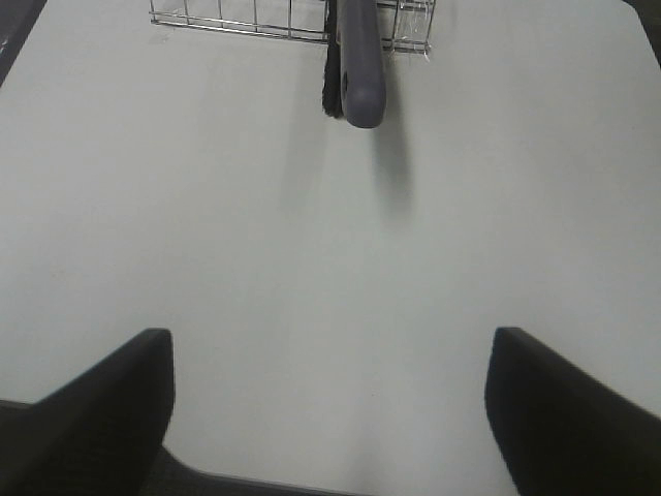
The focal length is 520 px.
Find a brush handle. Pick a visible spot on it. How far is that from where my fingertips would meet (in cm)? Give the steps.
Where the fingertips would meet: pixel (331, 364), depth ~ 12.0 cm
Brush handle: pixel (358, 38), depth ~ 32.7 cm
Ahead = object depth - fingertip depth = 32.7 - 12.0 = 20.7 cm
Right of the fingertips ~ 1.8 cm
Down from the fingertips ~ -15.2 cm
Straight-line distance = sqrt(ahead**2 + right**2 + down**2) = sqrt(20.7**2 + 1.8**2 + (-15.2)**2) = 25.7 cm
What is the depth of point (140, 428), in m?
0.10
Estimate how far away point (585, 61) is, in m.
0.55
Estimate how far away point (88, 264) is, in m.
0.38
